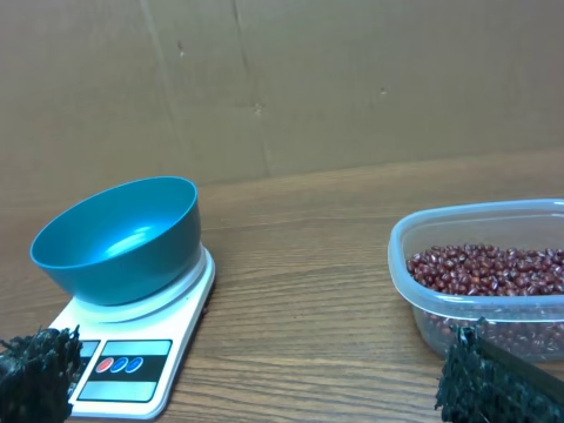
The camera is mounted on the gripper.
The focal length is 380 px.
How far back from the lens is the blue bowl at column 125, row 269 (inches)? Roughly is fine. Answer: Its depth is about 13 inches.
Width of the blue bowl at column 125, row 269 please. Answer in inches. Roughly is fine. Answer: I'd put it at 5 inches.
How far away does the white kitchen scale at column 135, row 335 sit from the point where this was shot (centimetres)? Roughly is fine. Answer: Estimated at 34 centimetres.
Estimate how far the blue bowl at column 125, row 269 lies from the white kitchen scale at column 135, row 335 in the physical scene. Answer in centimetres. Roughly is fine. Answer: About 6 centimetres.
